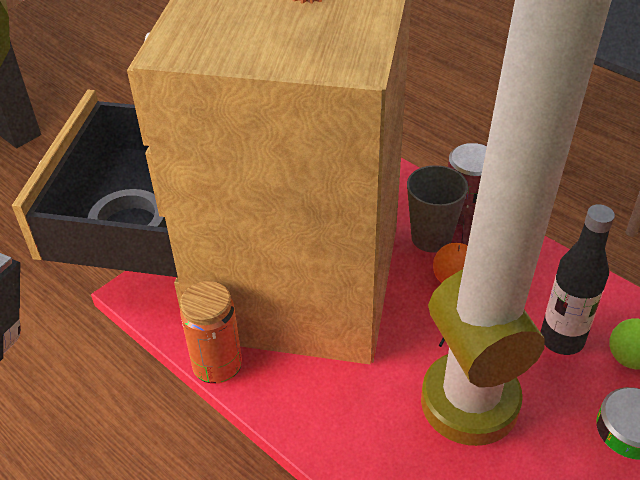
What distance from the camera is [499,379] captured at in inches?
35.83

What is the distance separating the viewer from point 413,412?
40.40 inches

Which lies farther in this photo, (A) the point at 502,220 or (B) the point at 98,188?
(B) the point at 98,188

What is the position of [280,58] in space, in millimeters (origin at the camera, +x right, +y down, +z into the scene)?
(-39, -181, 812)

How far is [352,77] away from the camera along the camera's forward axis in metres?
0.786

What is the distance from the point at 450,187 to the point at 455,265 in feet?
0.448

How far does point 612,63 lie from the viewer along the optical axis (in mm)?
1838

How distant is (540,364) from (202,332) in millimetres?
444

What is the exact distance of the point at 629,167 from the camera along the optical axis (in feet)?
7.469

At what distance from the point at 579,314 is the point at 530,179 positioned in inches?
14.34

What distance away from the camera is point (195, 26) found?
857 mm

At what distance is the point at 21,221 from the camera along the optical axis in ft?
3.336

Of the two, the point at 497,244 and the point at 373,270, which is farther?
the point at 373,270

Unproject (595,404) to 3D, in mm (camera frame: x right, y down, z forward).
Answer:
(347, 207, 1029)

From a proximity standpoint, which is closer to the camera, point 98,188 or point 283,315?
point 283,315

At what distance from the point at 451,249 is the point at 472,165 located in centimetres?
13.7

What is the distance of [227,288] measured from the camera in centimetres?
102.1
